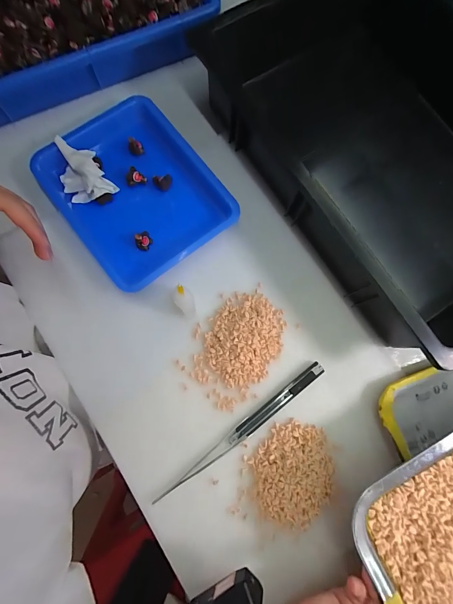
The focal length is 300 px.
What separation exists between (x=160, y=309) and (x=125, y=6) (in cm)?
35.9

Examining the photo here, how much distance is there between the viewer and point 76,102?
40.1 cm

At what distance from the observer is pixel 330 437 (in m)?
0.349

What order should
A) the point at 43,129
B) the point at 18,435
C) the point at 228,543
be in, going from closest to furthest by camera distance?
the point at 18,435 → the point at 228,543 → the point at 43,129

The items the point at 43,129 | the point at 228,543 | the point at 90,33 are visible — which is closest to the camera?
the point at 228,543

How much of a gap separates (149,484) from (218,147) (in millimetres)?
427

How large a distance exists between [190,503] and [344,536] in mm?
170

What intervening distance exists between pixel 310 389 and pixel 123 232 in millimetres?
296

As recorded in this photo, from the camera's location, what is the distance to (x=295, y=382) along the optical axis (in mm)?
352

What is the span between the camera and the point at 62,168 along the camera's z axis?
37.5 centimetres

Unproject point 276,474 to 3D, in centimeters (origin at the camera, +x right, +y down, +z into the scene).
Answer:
(5.4, 18.6, 32.4)

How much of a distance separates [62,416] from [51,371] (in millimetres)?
48

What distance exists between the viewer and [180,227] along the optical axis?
37.6cm

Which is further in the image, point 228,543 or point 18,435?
point 228,543

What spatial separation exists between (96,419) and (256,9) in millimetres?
498

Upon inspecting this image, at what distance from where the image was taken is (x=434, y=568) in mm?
258

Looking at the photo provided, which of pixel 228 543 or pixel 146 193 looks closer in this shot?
pixel 228 543

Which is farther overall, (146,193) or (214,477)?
(146,193)

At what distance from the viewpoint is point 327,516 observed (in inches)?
13.14

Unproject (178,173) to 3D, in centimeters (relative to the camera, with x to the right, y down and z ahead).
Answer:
(-5.9, -15.8, 37.3)

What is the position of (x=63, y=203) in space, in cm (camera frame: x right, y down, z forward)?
(-19.3, -11.7, 35.9)

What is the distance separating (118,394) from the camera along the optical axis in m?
0.349

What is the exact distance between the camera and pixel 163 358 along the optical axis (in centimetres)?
35.7
